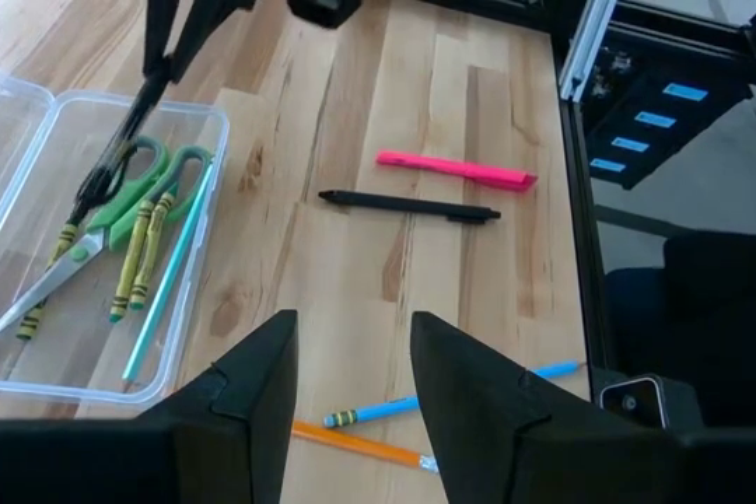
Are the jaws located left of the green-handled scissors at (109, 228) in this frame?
No.
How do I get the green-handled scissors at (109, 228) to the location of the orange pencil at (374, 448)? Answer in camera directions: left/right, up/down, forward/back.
Right by 0.173 m; down by 0.131 m; back by 0.038 m.
